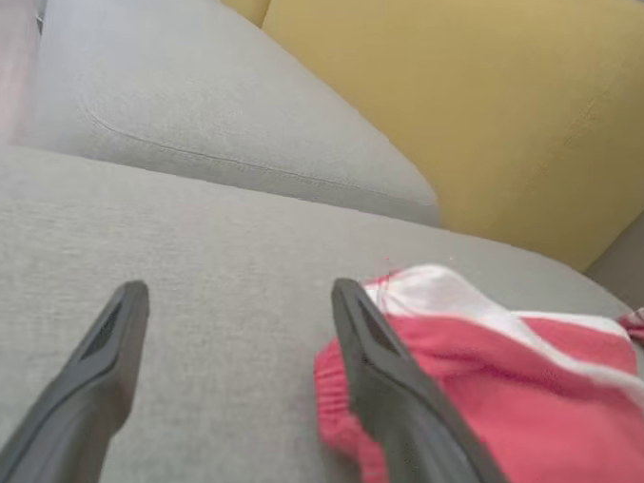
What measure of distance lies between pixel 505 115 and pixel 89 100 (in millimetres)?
581

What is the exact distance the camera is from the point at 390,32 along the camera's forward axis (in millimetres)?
980

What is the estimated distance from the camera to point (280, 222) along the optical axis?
33.3cm

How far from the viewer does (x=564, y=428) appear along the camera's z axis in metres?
0.170

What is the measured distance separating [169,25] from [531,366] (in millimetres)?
788

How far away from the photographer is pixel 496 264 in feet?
1.564

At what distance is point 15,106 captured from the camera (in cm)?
103.8

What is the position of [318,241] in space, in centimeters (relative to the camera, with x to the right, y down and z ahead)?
(-0.3, 0.0, 33.1)

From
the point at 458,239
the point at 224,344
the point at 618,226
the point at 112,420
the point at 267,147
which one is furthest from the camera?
the point at 618,226

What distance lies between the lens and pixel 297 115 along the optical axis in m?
0.650

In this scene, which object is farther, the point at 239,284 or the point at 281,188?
the point at 281,188

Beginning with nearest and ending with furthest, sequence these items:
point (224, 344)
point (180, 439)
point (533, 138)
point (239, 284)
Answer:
1. point (180, 439)
2. point (224, 344)
3. point (239, 284)
4. point (533, 138)

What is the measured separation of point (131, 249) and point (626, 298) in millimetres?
845

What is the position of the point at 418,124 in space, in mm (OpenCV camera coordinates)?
(166, -208, 878)

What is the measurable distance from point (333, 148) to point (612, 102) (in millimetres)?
358

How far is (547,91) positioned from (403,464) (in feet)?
2.396

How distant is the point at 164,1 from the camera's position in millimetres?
905

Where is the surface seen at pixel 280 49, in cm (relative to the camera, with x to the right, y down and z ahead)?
(-9.5, -42.8, 105.3)

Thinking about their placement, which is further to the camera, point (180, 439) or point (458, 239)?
point (458, 239)

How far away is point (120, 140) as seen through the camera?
0.452 meters

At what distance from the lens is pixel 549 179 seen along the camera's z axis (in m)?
0.719

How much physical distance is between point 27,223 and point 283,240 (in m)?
0.156
